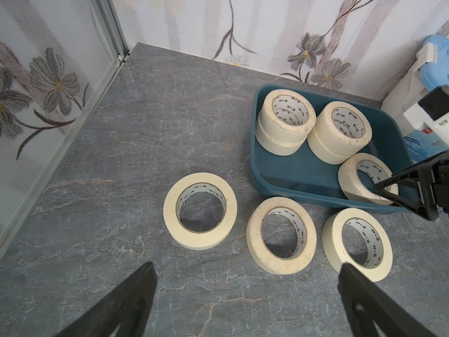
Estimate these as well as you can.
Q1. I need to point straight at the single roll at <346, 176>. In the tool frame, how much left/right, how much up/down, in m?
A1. right by 0.214 metres; down by 0.109 metres

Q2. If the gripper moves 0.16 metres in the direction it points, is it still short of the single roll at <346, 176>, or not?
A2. yes

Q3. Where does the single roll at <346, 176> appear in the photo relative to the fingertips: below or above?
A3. above

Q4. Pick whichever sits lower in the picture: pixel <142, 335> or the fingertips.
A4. pixel <142, 335>

